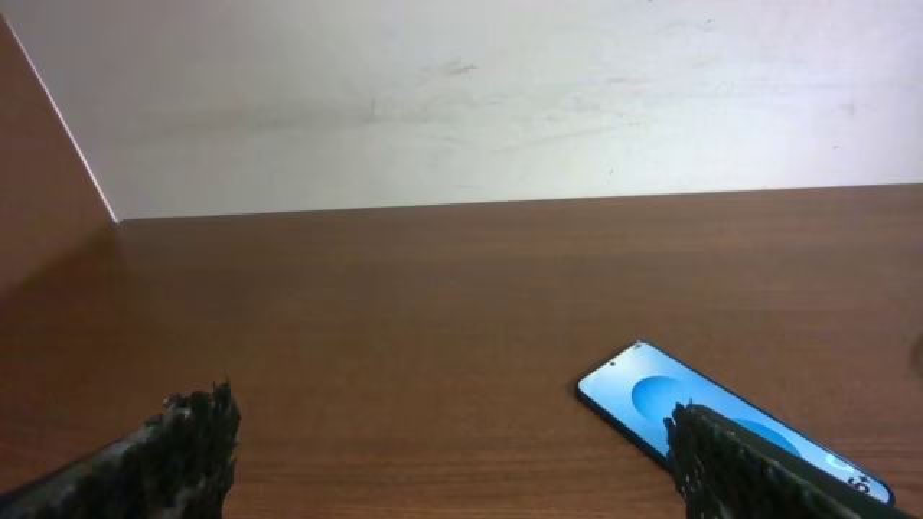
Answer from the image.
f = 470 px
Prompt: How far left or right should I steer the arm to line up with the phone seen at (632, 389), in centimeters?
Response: right 11.4 centimeters

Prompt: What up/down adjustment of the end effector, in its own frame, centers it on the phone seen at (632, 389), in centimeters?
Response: down 14.3 centimeters

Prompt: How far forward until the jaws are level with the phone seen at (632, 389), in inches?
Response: ~6.8 inches

